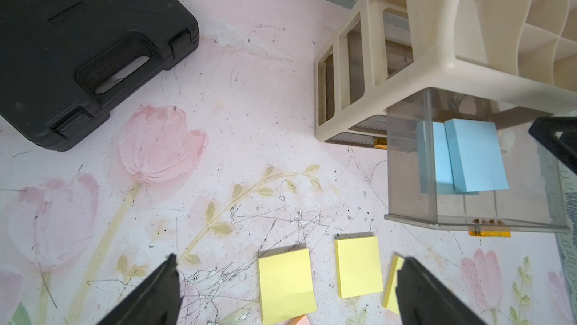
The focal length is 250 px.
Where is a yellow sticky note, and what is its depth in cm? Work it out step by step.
Pixel: (288, 300)
Edge pixels: (260, 290), (312, 283)
Apparent size = sqrt((312 - 260)**2 + (290 - 283)**2) = 52 px
True size ~ 7.5 cm
Depth = focal length * true size / apparent size = 250 * 7.5 / 52 = 36.1 cm
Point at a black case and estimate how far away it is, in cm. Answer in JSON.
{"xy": [55, 16], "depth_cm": 28.2}
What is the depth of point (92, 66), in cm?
29.5
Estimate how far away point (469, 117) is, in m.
0.306
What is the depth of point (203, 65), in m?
0.393
